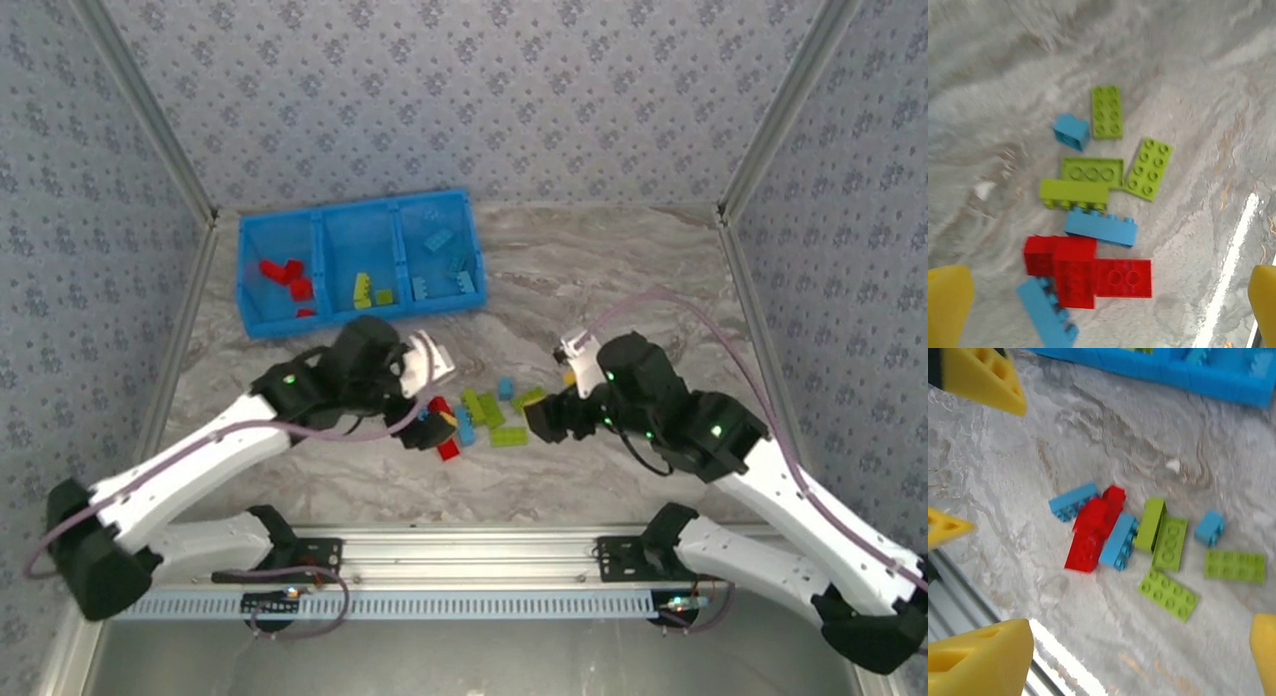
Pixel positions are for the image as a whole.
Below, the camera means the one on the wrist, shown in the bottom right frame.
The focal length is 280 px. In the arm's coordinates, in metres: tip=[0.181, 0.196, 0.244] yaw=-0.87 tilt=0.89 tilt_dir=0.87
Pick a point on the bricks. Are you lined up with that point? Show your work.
Bricks: at (1122, 540)
Where the gripper would land if lowered vertically: (1184, 644)
Gap right in the image: about -0.060 m
Gap up in the image: about 0.111 m
Image right, in the arm's axes = (cos(yaw), sin(yaw)) = (cos(-0.87), sin(-0.87)) = (0.645, -0.764)
Image up, in the arm's axes = (-sin(yaw), cos(yaw)) = (0.764, 0.645)
Move = gap right * image right + gap up * image up = -0.060 * (0.645, -0.764) + 0.111 * (0.764, 0.645) = (0.046, 0.117) m
Goal = tip + move = (0.181, 0.196) + (0.046, 0.117) = (0.227, 0.313) m
Length of the move = sqrt(0.046^2 + 0.117^2) = 0.126 m
Lined up (within 0.02 m)? 0.126 >= 0.02, so no
